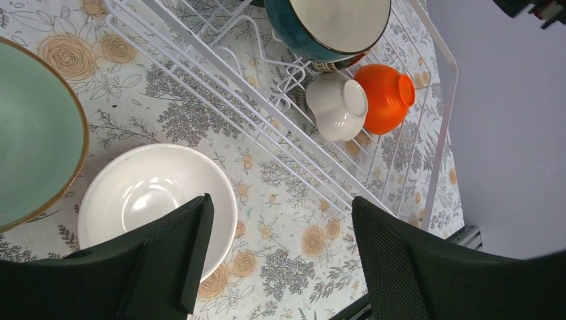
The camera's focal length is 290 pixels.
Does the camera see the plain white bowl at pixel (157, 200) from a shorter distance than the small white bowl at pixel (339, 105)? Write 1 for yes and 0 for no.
1

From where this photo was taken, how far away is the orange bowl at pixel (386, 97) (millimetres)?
The camera is 407 millimetres from the orange bowl at pixel (386, 97).

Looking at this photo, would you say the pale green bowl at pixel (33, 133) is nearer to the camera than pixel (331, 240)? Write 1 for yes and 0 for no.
1

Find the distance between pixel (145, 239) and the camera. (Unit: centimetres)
Depth: 8.7 centimetres.

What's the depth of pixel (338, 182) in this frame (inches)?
16.8 inches, roughly.

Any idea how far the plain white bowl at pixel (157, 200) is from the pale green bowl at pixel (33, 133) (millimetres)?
105 millimetres or so.

